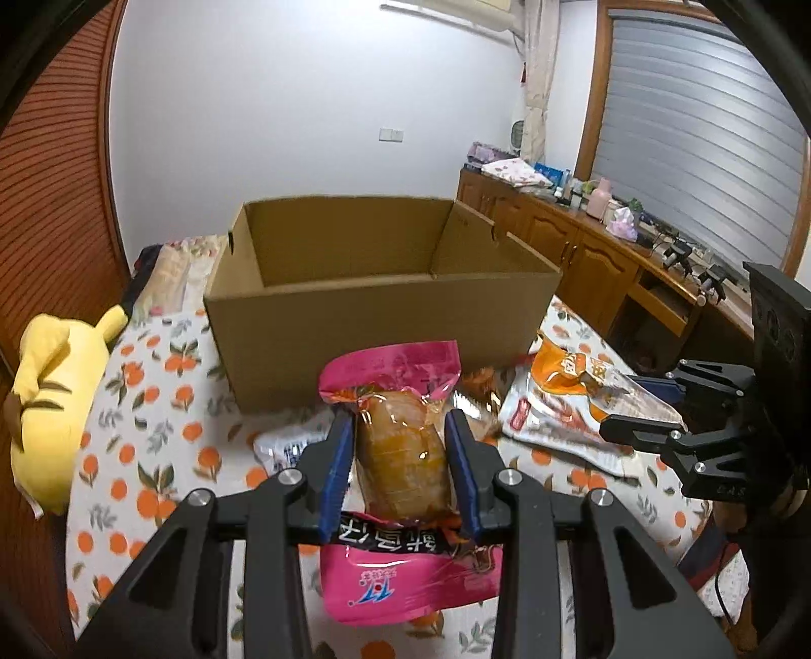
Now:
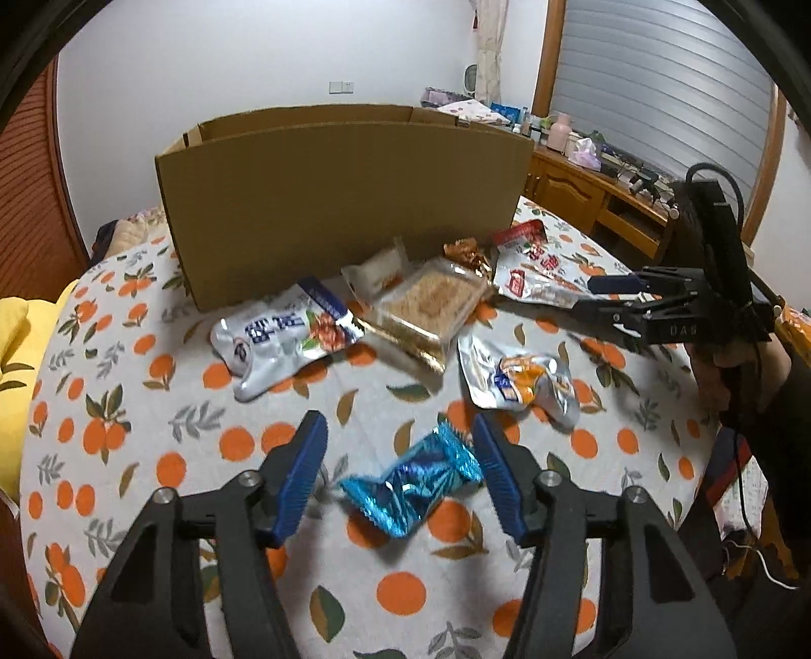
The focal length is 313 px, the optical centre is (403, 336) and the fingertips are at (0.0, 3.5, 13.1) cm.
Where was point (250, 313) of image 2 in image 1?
[287, 432]
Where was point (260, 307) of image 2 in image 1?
[296, 429]
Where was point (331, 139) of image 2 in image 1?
[366, 294]
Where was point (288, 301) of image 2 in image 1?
[320, 422]
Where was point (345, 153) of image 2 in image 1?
[378, 305]
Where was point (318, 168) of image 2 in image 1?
[353, 318]
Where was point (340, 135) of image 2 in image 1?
[374, 290]
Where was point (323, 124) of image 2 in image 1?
[359, 281]
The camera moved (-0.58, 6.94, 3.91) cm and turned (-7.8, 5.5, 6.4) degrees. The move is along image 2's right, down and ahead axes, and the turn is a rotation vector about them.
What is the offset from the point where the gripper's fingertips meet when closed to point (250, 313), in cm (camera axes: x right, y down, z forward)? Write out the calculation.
Same point in image 1: (287, 432)
Lens distortion: too large to triangulate
Estimated depth ~ 18.0 cm
Right of the camera ~ -9.7 cm
Down from the camera ~ -1.5 cm
From the fingertips = (right, down, depth) - fingertips = (-9.7, -1.5, 18.0) - (0.0, 3.5, 13.1) = (-9.7, -5.0, 4.9) cm
Would closing now pinch that exact spot? no
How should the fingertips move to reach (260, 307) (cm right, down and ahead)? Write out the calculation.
Same point in image 1: (296, 429)
Lens distortion: too large to triangulate
Estimated depth ~ 18.4 cm
Right of the camera ~ -9.1 cm
Down from the camera ~ -1.8 cm
From the fingertips = (right, down, depth) - fingertips = (-9.1, -1.8, 18.4) - (0.0, 3.5, 13.1) = (-9.1, -5.3, 5.3) cm
Would closing now pinch that exact spot? no
